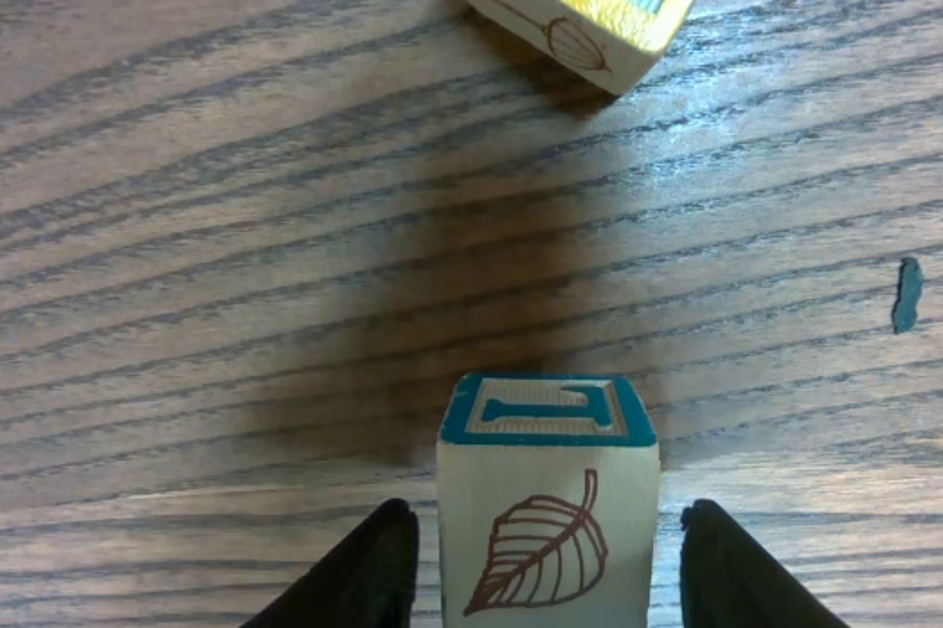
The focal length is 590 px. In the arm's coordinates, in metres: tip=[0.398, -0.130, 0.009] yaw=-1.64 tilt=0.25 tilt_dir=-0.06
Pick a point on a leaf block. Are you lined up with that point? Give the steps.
Leaf block: at (551, 472)
Spot straight below the gripper: (536, 532)
Error right in the picture ≈ 0.002 m
Error up in the picture ≈ 0.019 m
Picture right, in the arm's axes = (cos(yaw), sin(yaw)) = (cos(-1.64), sin(-1.64)) = (-0.069, -0.998)
Picture up, in the arm's axes = (-sin(yaw), cos(yaw)) = (0.998, -0.069)
Move = error right × picture right + error up × picture up = 0.002 × (-0.069, -0.998) + 0.019 × (0.998, -0.069) = (0.019, -0.003) m
Goal = tip + move = (0.398, -0.130) + (0.019, -0.003) = (0.417, -0.133) m
Distance to move = √(0.019² + (-0.003)²) = 0.019 m
Lined up (within 0.02 m)? 0.019 < 0.02, so yes
